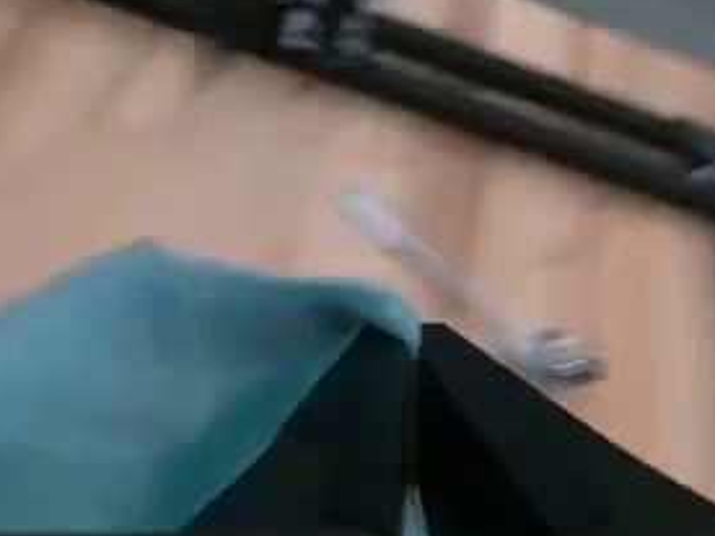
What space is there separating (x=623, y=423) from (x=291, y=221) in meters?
0.217

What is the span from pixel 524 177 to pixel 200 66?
0.752ft

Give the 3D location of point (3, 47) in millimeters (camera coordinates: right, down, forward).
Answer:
(-218, -136, 500)

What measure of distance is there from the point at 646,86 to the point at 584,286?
0.230 m

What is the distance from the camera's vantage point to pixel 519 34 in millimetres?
664

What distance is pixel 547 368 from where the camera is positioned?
461mm

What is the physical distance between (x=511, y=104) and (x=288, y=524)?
568 millimetres

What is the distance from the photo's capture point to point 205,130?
0.510m

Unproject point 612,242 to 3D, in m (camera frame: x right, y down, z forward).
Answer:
(0.166, -0.018, 0.559)

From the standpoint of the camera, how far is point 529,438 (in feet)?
0.242

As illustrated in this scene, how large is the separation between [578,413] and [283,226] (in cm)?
19.4

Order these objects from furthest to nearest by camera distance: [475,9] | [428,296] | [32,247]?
[475,9]
[428,296]
[32,247]

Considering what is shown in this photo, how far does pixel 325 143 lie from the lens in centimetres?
53.4

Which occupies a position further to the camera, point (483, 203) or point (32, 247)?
point (483, 203)

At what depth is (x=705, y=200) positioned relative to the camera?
1.948ft

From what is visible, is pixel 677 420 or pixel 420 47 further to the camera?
pixel 420 47

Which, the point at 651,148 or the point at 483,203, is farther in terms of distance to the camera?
the point at 651,148

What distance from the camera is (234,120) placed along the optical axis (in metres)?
0.523

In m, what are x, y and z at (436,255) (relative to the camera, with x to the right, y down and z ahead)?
(0.046, -0.009, 0.507)

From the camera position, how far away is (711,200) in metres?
0.594

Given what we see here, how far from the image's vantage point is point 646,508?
0.062 m

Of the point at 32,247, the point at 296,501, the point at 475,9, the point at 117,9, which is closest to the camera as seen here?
the point at 296,501
